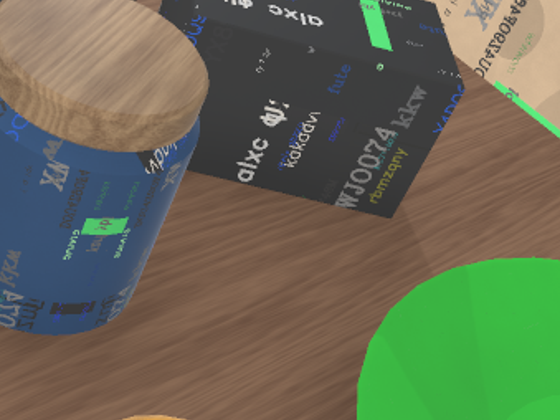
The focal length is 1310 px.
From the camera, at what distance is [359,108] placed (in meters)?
0.544

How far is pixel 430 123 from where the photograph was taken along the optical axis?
1.813 ft

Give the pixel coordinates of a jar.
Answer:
(68, 154)

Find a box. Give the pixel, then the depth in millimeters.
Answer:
(311, 76), 532 millimeters

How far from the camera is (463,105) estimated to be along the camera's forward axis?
2.255ft

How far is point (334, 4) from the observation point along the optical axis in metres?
0.557

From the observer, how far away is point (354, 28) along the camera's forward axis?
21.51 inches

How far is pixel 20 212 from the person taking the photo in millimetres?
412

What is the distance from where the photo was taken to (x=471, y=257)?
586mm
